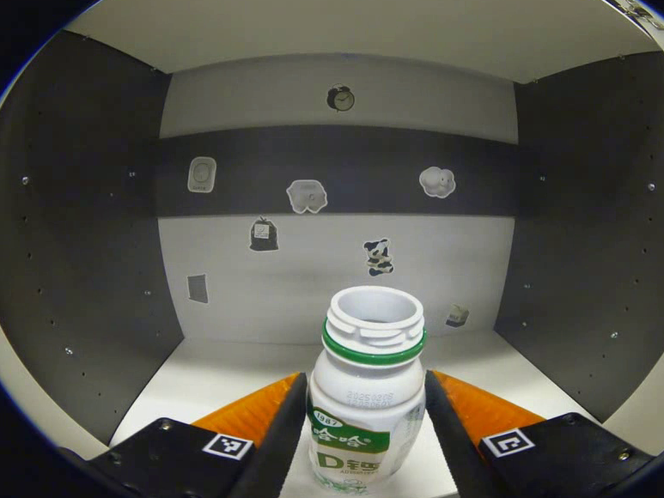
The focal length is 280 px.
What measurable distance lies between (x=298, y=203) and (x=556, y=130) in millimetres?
333

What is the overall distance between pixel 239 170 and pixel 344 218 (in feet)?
0.47

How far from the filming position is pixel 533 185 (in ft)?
0.91

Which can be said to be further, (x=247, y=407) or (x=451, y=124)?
(x=451, y=124)

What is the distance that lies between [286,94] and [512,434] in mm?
380

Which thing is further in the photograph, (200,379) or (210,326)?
(210,326)

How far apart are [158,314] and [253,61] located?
0.39 m

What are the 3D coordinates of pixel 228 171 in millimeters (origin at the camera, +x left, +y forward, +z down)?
(128, 304, -105)

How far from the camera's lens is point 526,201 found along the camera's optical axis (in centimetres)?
29.7

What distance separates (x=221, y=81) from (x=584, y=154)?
440 mm

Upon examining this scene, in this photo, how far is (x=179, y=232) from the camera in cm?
32.1

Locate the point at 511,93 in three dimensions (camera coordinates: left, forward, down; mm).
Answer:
(-250, 272, -261)

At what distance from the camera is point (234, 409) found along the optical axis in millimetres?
95

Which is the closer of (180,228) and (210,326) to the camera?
(180,228)

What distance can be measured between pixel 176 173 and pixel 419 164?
0.31 m

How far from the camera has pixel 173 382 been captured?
0.26 meters

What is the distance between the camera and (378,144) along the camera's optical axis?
300 millimetres

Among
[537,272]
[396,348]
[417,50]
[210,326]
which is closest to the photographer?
[396,348]

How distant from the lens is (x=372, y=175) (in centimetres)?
30.9

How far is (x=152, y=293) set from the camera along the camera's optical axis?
11.71 inches

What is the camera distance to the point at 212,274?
33.7 centimetres

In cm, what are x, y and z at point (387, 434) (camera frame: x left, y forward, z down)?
(-2.0, 8.7, 8.8)

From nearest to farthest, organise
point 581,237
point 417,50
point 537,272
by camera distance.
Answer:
point 581,237
point 417,50
point 537,272
